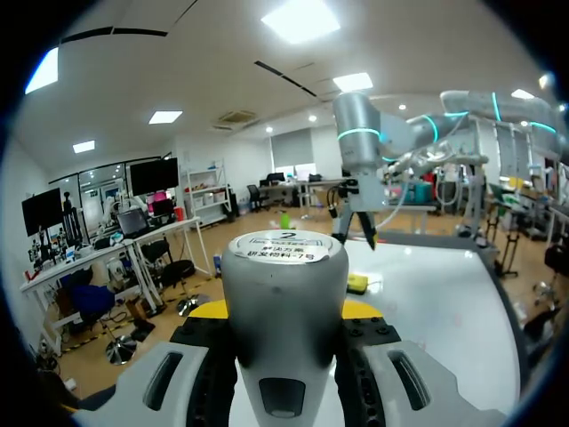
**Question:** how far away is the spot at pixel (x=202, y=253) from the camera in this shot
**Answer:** 287.9 centimetres

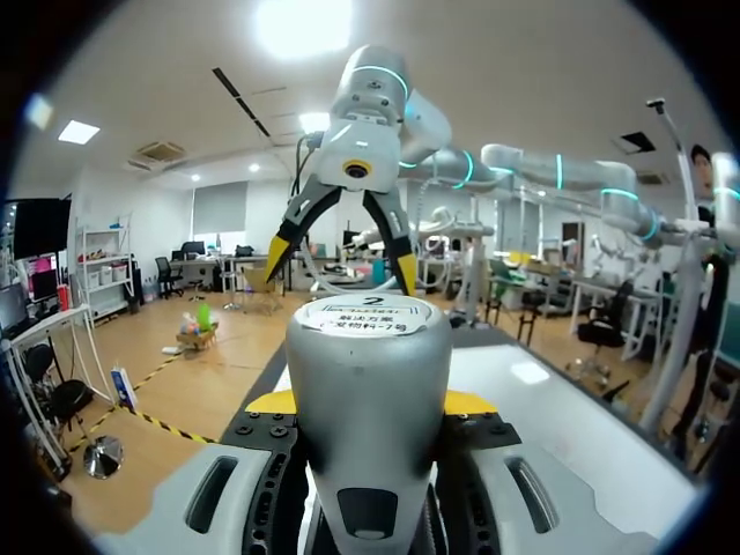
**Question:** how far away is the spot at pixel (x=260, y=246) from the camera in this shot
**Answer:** 475.9 centimetres

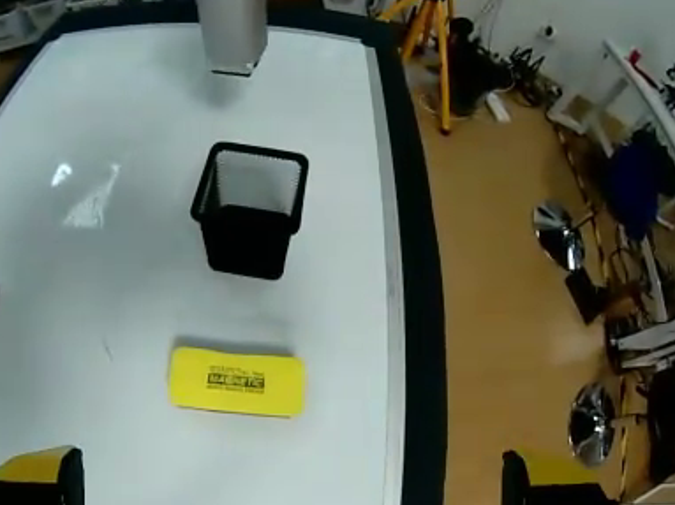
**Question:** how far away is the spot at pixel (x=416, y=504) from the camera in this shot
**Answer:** 28.5 centimetres

